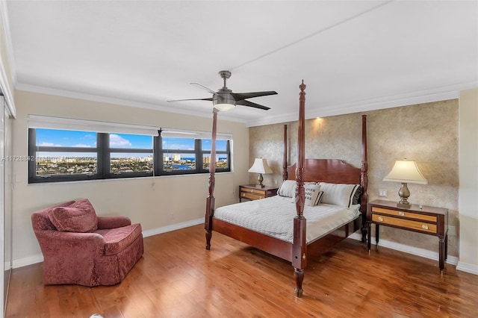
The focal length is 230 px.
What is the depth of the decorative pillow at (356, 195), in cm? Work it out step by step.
Edges: (359, 184), (355, 204)
Real size: about 33.8 cm
Apparent size = sqrt((359 - 355)^2 + (204 - 184)^2) = 20 px
Depth = focal length * real size / apparent size = 230 * 33.8 / 20 = 388.7 cm
